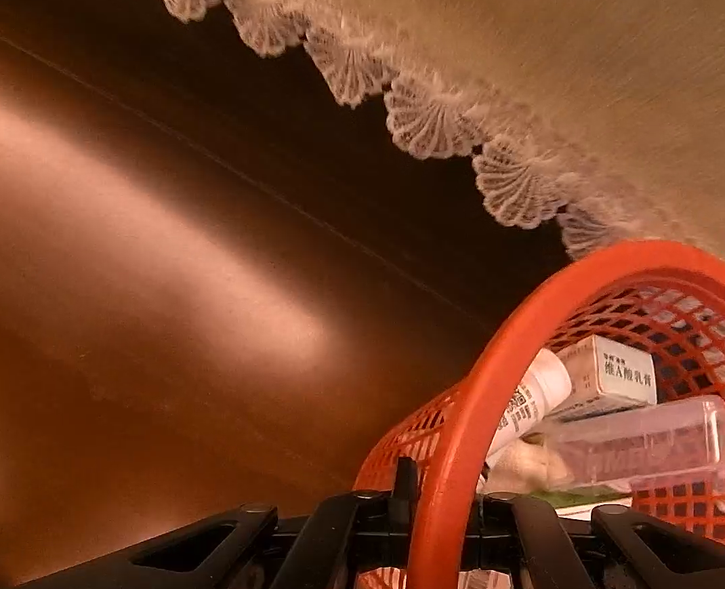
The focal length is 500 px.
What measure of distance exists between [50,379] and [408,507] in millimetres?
172

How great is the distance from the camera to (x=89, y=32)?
0.720 ft

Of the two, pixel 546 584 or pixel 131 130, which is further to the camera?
pixel 131 130

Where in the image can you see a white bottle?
(534, 398)

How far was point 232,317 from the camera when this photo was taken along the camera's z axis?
207 mm

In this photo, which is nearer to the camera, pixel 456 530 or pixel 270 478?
pixel 456 530

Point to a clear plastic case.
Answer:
(643, 445)

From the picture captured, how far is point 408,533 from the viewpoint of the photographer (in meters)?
0.09

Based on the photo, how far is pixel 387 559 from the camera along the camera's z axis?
0.283 ft

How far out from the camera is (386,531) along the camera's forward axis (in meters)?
0.09

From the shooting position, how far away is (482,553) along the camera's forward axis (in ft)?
0.28

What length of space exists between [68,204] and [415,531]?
0.680 ft

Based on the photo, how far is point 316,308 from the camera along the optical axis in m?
0.22

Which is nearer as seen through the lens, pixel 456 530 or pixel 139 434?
pixel 456 530

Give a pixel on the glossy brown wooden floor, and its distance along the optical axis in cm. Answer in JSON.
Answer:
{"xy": [114, 262], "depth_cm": 20.1}

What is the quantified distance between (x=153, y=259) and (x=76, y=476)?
0.10 m

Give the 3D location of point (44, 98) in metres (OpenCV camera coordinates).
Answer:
(-0.168, -0.106, 0.207)

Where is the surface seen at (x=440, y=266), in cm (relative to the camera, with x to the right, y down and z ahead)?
(3.6, -1.3, 23.1)

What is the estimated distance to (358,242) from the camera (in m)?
0.23

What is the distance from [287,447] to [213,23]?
218mm
